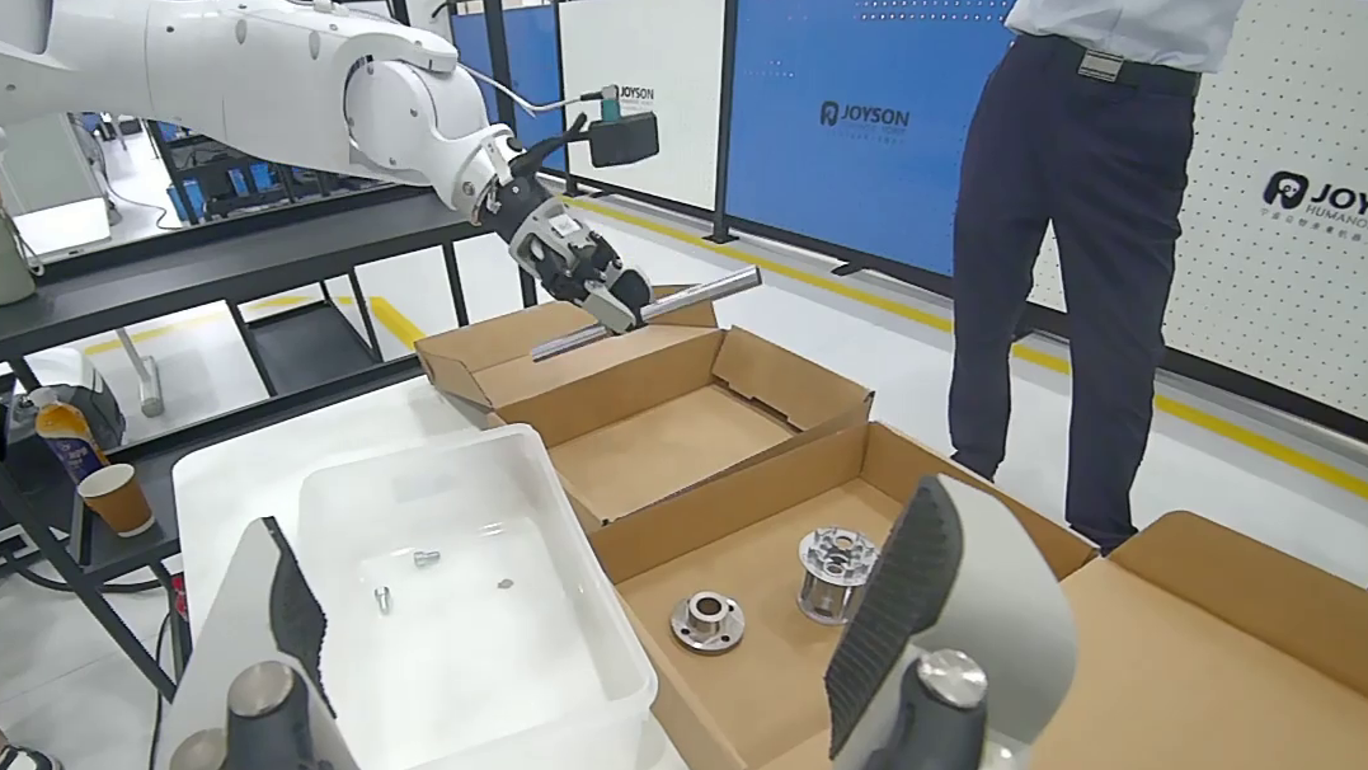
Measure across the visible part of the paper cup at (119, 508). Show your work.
Physical size ≈ 11.2 cm
Opposite edges: (100, 469), (133, 536)
Size in pixels = √((133 - 100)² + (536 - 469)²) = 75 px
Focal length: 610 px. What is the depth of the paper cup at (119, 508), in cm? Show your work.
Depth = focal length × physical size / size in pixels = 610 × 11.2 / 75 = 91.1 cm
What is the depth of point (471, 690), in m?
0.419
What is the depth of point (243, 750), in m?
0.071
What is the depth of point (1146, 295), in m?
0.883
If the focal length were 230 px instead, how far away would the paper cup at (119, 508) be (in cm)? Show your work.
Depth = focal length × physical size / size in pixels = 230 × 11.2 / 75 = 34.3 cm
